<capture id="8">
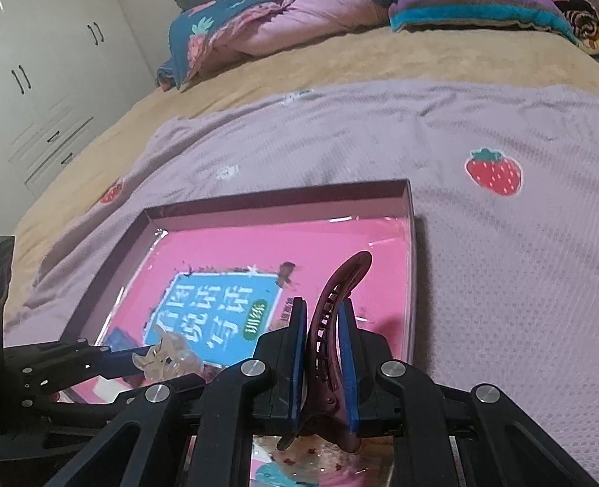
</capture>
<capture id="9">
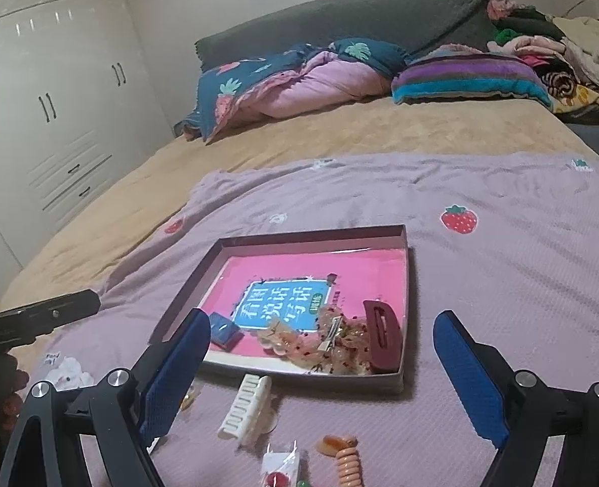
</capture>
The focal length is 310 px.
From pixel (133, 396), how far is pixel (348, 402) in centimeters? My estimate is 24 cm.
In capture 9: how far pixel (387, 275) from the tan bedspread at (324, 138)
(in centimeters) Looks like 65 cm.
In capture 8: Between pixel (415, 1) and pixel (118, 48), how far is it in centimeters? 247 cm
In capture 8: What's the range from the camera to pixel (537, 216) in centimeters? Close to 19 cm.
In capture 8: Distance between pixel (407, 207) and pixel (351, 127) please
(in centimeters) 19 cm
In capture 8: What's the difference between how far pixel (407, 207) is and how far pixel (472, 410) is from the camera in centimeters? Close to 17 cm.
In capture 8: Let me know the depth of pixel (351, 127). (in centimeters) Pixel (351, 127) sits about 37 cm away.
